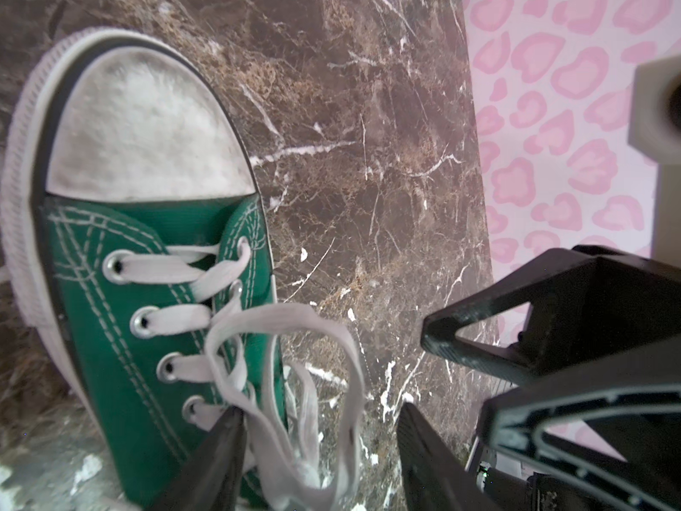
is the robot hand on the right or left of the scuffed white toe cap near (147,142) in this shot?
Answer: right
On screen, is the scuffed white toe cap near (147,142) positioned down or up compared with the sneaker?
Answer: up
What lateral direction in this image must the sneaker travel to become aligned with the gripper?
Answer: right
